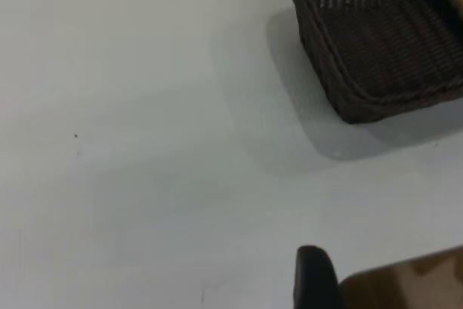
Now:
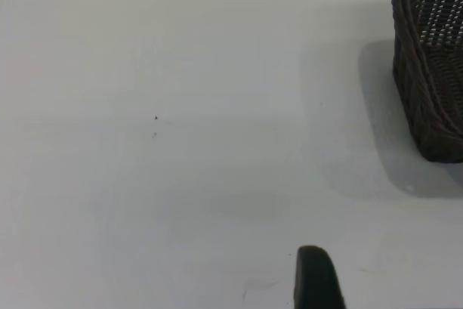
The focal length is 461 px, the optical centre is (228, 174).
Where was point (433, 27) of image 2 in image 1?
out of view
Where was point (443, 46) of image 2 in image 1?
[344, 6]
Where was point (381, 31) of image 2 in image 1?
[282, 1]
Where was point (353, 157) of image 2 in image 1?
[278, 135]
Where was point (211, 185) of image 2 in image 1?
[146, 193]
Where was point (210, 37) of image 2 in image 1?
[112, 36]
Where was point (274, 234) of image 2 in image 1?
[218, 228]
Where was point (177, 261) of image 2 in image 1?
[127, 278]
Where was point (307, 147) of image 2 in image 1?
[233, 134]
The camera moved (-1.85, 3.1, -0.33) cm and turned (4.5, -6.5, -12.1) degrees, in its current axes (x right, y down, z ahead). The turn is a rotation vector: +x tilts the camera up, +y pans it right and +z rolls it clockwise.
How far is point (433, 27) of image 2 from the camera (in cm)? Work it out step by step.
Match in image 1: out of view, so can't triangulate
Depth ≈ 49.8 cm
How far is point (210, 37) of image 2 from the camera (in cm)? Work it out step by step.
Match in image 1: (112, 36)
Lens distortion: small
Without the rotation = (112, 36) rotated by (-4.5, 6.5, 12.1) degrees = (194, 62)
Parallax in y = 62 - 37 = 25 px
Pixels from centre = 62 - 174 = -112 px
Depth = (focal length × move down - pixels from centre × move ahead) / parallax = (461 × 3.1 - (-112) × (-0.33)) / 25 = (1429.1 - 36.96) / 25 = 1392.14 / 25 = 55.7 cm
